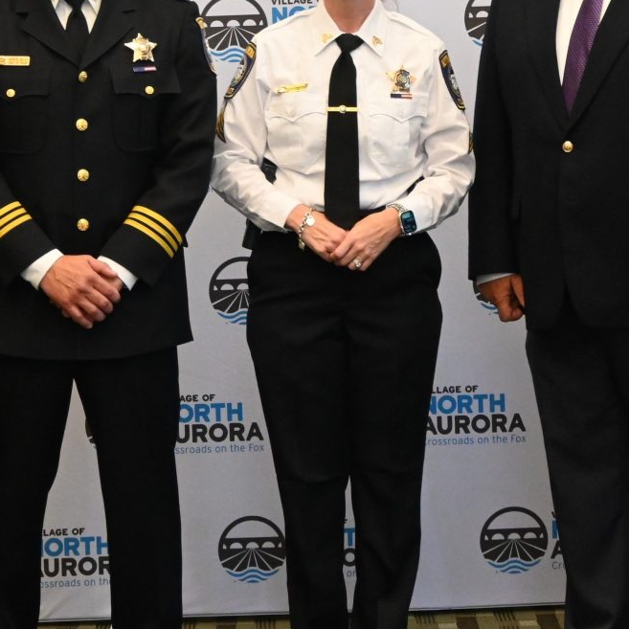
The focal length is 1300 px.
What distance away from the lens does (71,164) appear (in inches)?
97.6

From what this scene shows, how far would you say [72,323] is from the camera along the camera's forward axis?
8.21 ft

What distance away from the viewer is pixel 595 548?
2.75 metres

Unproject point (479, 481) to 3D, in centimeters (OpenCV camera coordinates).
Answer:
(43, 43, 343)

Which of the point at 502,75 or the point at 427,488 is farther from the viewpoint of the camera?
the point at 427,488

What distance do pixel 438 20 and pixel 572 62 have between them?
0.74 m

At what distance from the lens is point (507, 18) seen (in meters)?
2.65

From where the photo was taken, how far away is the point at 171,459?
105 inches

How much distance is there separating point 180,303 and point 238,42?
91cm

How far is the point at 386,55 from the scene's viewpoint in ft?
8.60

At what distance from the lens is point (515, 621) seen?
3321mm

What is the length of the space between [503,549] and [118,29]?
1.73 metres

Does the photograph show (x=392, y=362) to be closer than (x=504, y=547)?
Yes

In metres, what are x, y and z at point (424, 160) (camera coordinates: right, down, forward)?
(0.23, -0.32, 2.70)

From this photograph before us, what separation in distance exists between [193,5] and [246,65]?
0.53 ft

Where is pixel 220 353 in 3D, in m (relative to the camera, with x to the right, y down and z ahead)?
(-0.24, 0.10, 3.39)

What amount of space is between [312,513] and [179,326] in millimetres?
471

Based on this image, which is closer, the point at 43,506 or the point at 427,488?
the point at 43,506

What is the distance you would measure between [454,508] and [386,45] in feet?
4.41

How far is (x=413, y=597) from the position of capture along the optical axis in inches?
134

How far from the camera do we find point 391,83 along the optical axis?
261cm
